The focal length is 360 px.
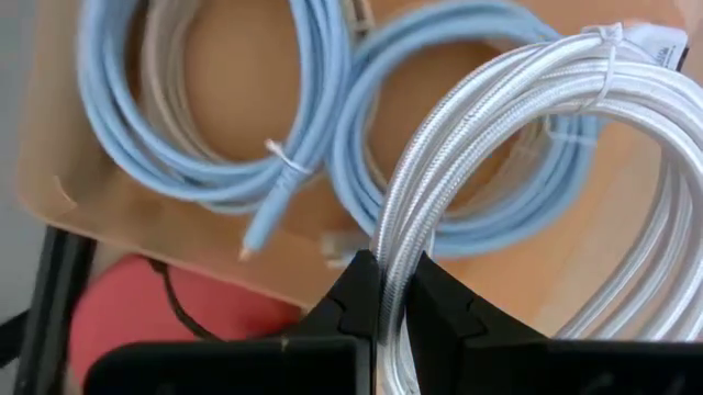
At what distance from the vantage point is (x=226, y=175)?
0.593 ft

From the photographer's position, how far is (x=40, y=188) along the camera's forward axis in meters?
0.17

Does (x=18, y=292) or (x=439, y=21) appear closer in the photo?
(x=439, y=21)

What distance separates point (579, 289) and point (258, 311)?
0.23m

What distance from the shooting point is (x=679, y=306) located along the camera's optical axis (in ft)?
0.41

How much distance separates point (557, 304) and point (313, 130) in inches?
8.92

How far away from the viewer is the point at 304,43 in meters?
0.16

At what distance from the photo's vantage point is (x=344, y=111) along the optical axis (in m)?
0.17

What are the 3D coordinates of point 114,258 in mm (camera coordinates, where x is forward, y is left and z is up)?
(219, 149, -36)

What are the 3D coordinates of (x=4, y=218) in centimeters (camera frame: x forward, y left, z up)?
(21.6, 21.4, -1.1)

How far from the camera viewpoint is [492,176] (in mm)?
206

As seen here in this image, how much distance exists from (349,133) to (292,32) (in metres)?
0.08

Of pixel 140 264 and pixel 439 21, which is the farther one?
pixel 140 264

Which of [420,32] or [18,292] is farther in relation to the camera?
[18,292]

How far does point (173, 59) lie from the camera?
19.8cm

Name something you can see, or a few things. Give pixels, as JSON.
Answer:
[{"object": "white cable", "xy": [516, 155]}]

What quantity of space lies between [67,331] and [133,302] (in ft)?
0.20

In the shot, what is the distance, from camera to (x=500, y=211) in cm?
19.1
